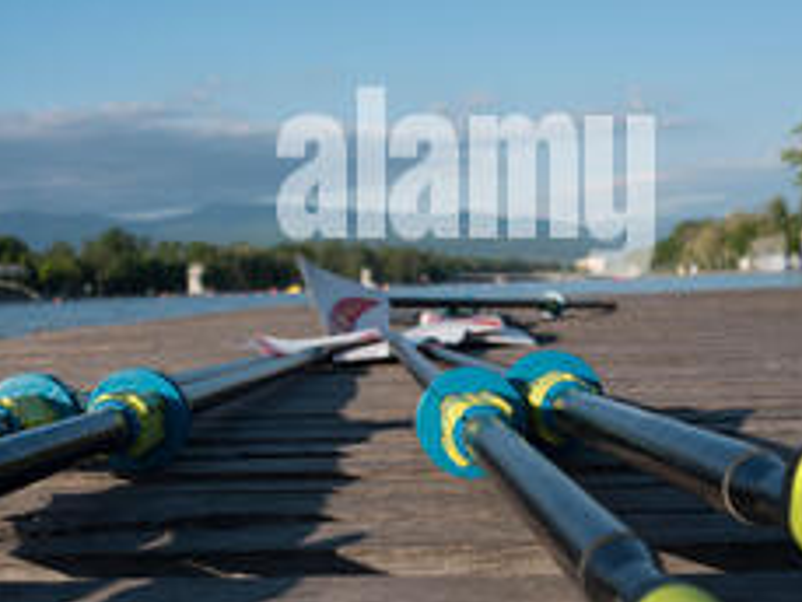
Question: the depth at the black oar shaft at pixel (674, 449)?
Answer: 2.23 metres.

